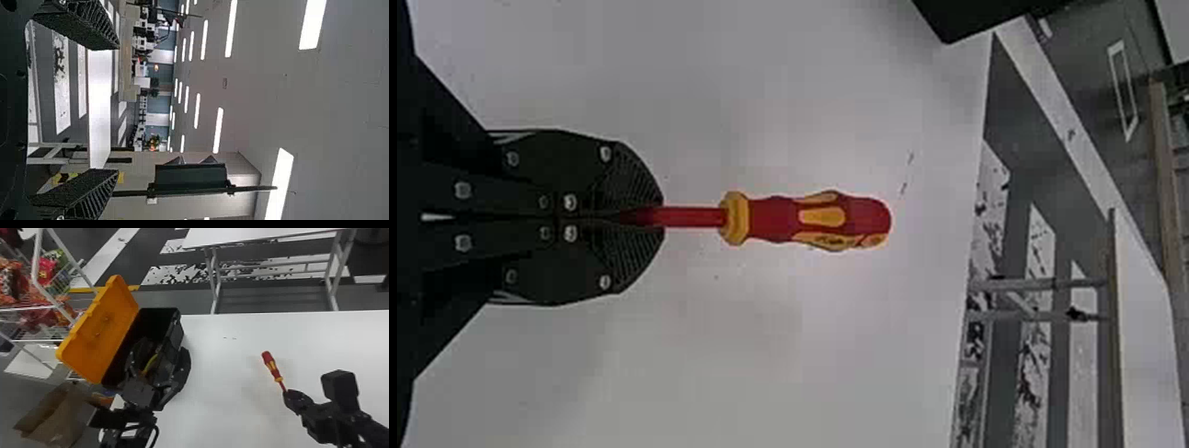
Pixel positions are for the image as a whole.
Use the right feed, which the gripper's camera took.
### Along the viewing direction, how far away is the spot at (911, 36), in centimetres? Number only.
49.8

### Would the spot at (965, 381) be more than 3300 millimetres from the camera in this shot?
No

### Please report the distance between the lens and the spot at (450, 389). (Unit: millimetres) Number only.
195

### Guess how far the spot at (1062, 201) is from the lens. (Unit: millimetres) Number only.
3165

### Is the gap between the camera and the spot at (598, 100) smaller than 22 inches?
Yes

